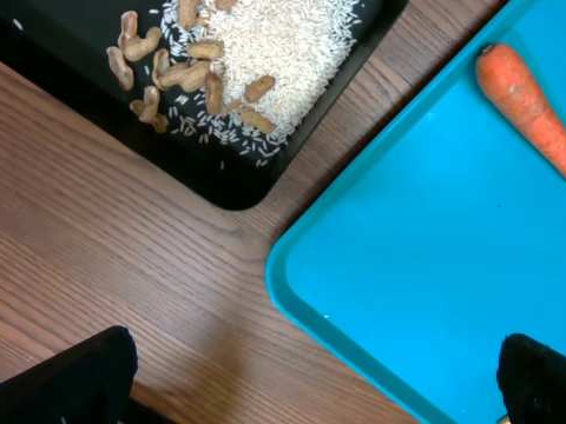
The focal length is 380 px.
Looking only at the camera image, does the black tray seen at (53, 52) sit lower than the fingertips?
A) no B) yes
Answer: A
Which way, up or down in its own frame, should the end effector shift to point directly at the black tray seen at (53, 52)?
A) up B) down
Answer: A
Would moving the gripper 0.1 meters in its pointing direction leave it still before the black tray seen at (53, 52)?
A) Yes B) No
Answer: A
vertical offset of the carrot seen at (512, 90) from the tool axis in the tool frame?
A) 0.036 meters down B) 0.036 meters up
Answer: B
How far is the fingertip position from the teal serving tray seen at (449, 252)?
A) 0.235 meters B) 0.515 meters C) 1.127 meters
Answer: A
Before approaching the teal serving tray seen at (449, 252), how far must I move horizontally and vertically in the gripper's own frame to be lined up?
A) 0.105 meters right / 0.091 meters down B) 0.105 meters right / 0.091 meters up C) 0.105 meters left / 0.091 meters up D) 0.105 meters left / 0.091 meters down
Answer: A
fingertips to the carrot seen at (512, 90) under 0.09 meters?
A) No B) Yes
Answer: A
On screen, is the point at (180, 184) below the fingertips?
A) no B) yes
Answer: A
